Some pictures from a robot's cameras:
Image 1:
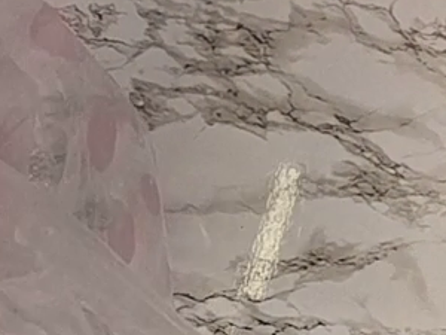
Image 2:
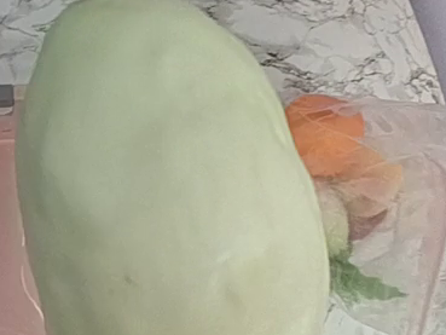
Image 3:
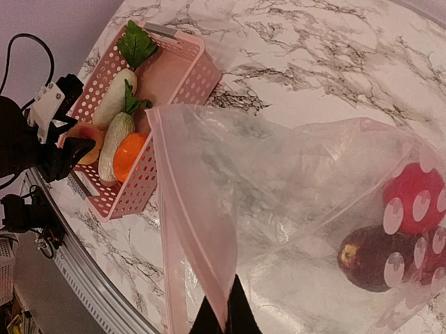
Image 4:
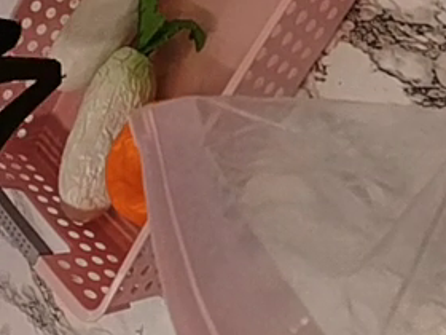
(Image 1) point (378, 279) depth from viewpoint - 0.35 m.
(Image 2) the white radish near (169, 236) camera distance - 0.06 m.
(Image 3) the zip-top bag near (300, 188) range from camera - 0.31 m.
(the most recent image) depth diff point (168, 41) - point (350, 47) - 0.07 m.
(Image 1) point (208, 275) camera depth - 0.36 m.
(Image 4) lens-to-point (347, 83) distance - 0.34 m.
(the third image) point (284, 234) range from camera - 0.31 m.
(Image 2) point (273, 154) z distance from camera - 0.07 m.
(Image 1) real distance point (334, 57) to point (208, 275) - 0.20 m.
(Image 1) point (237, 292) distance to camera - 0.36 m.
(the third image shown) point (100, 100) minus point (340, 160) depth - 0.12 m.
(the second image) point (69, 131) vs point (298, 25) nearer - Point (69, 131).
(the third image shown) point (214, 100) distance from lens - 0.36 m.
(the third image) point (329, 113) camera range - 0.29 m.
